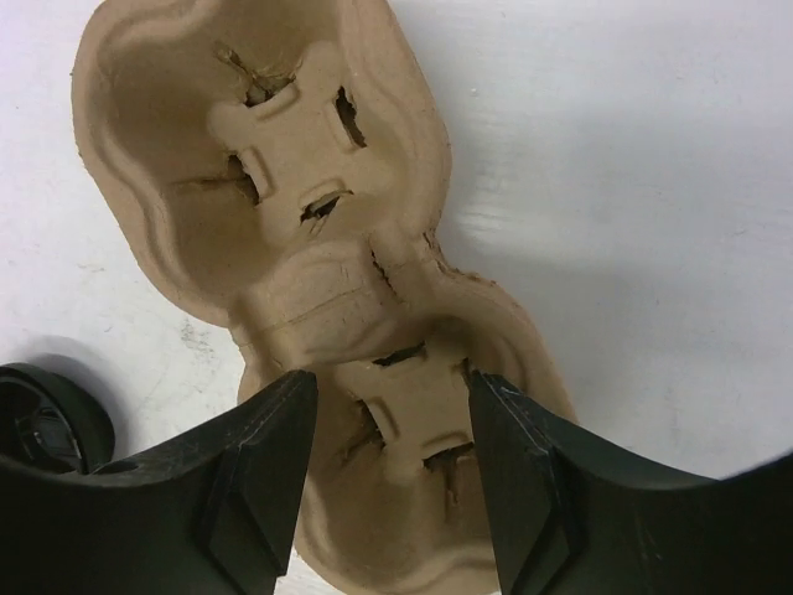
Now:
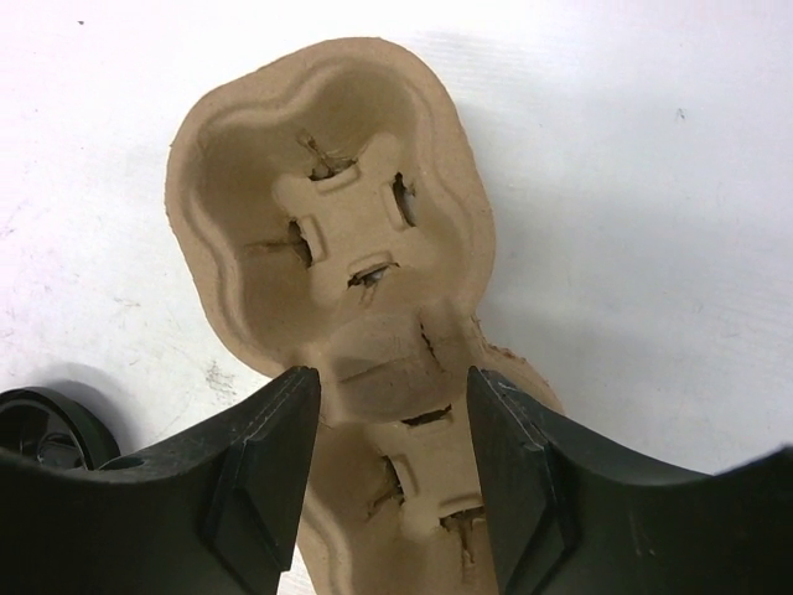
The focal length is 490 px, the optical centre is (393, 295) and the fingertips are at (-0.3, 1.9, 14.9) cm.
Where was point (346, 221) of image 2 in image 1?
[290, 149]
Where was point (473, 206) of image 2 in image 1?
[413, 106]
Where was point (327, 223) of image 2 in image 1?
[270, 154]
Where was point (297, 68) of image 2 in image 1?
out of view
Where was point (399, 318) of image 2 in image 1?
[345, 246]
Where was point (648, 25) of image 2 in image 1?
out of view
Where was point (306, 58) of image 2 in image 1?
out of view
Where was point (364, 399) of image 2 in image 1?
[316, 338]
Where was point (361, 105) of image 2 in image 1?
[283, 9]
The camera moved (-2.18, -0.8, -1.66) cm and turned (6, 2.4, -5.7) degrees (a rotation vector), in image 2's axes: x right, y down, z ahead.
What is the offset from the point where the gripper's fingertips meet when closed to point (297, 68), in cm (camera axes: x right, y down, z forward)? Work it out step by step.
Match in image 1: out of view, so can't triangulate
Estimated depth: about 15.7 cm
Right of the camera = (x - centre x) * depth / focal length = (297 - 393) * 15.7 / 490 = -3.1 cm
Down from the camera = (y - centre y) * depth / focal length = (68 - 295) * 15.7 / 490 = -7.3 cm
Offset = (right, down, depth) - fingertips = (-3.1, -7.3, 15.7) - (-0.3, 1.9, 14.9) = (-2.8, -9.2, 0.8) cm
Is that point where the fingertips would close? no
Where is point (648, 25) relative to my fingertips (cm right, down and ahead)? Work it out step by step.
Match in image 1: out of view, so can't triangulate
Estimated depth: about 19.8 cm
Right of the camera: about 10.5 cm
Down from the camera: about -11.1 cm
Offset = (right, down, depth) - fingertips = (10.5, -11.1, 19.8) - (-0.3, 1.9, 14.9) = (10.8, -13.0, 4.9) cm
Is that point where the fingertips would close? no
